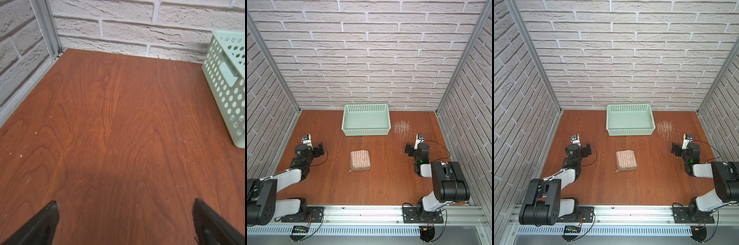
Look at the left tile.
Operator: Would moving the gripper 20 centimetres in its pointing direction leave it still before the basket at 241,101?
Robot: no
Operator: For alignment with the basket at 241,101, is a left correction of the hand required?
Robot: no
